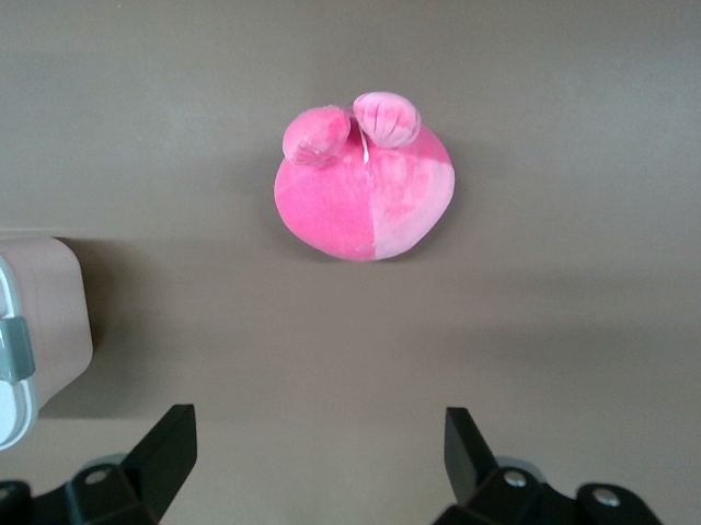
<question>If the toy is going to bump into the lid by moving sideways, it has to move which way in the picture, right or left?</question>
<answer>left</answer>
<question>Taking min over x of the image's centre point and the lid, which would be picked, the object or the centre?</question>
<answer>the object</answer>
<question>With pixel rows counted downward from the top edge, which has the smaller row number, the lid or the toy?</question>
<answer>the toy</answer>
